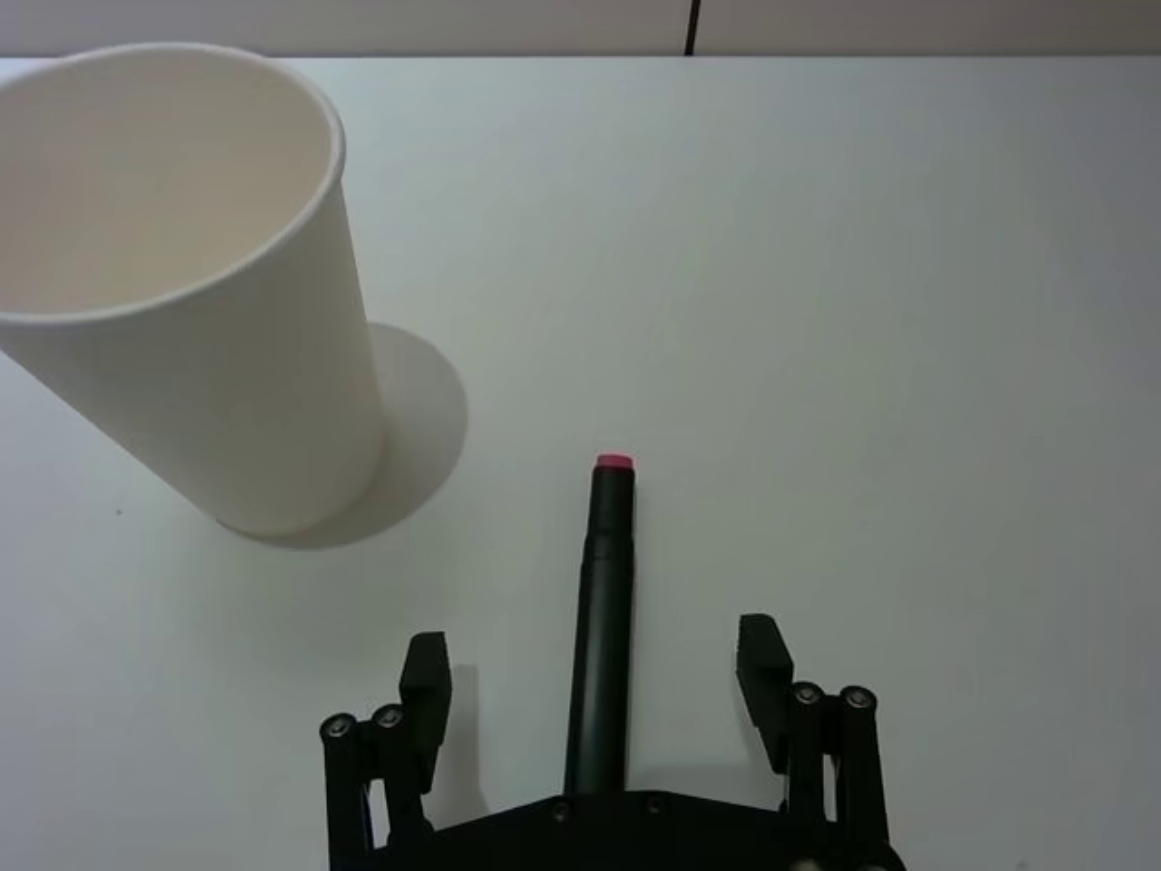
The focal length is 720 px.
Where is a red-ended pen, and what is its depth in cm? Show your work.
Location: (599, 715)
Edge pixels: (578, 623), (630, 625)
Apparent size = sqrt((630 - 578)**2 + (625 - 623)**2) = 52 px
Physical size ~ 1.5 cm
Distance from the camera = focal length * physical size / apparent size = 720 * 1.5 / 52 = 20.8 cm
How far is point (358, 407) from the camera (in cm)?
20.6
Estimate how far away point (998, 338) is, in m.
0.286
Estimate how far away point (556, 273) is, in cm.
29.8
